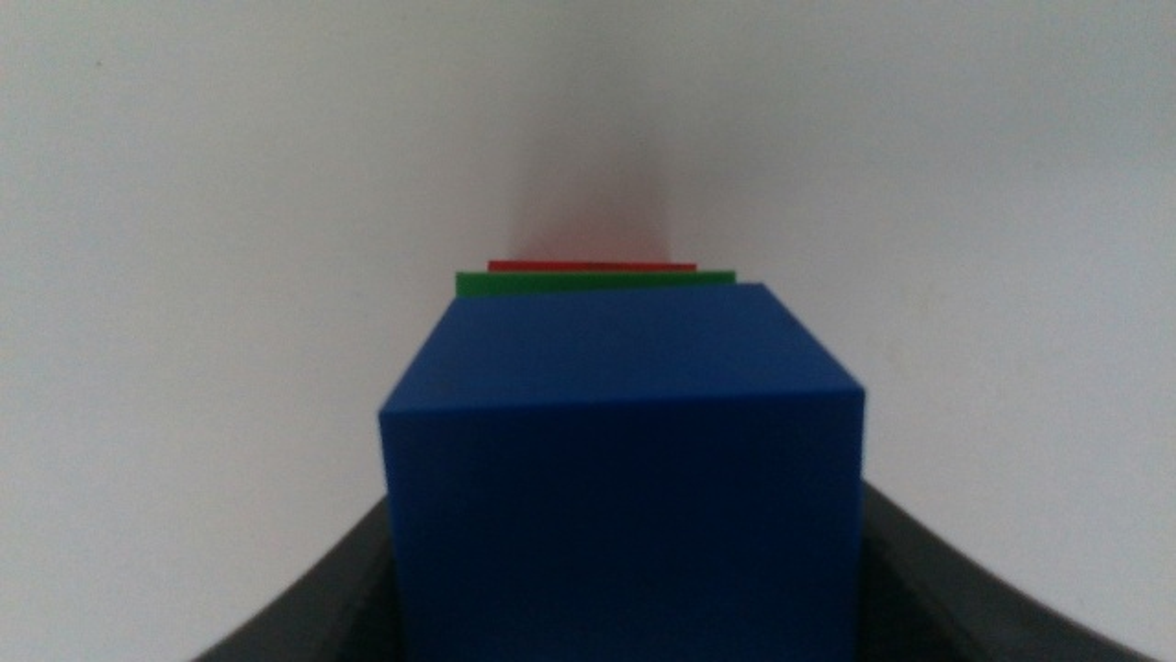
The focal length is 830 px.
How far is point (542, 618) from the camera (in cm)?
9.9
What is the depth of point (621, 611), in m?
0.099
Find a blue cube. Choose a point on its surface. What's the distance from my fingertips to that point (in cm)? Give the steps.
Where the fingertips would meet: at (615, 548), depth ≈ 11.9 cm
Blue cube: at (621, 423), depth ≈ 9.6 cm
Forward = object depth − fingertip depth = 9.6 − 11.9 = -2.3 cm
Right of the fingertips ≈ 0.0 cm
Down from the fingertips ≈ -2.0 cm
Distance = √(forward² + right² + down²) = √((-2.3)² + 0.0² + (-2.0)²) = 3.0 cm
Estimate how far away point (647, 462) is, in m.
0.096
